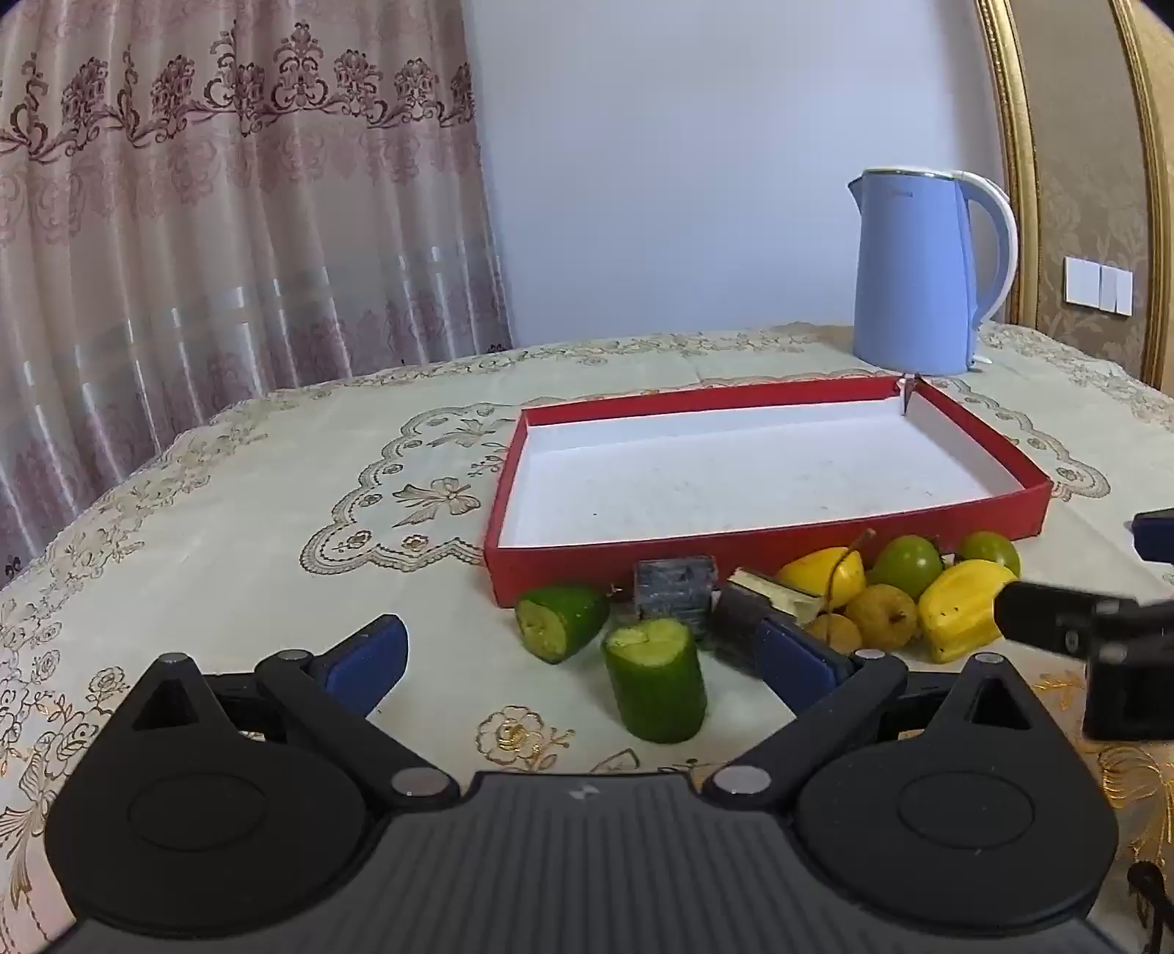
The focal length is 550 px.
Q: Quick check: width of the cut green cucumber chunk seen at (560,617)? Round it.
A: Around 0.04 m.
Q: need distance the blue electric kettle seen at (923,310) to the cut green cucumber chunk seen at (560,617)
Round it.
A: Around 0.53 m.
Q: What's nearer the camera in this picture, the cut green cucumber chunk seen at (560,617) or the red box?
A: The cut green cucumber chunk.
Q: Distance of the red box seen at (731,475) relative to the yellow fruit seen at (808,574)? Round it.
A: Around 0.14 m.
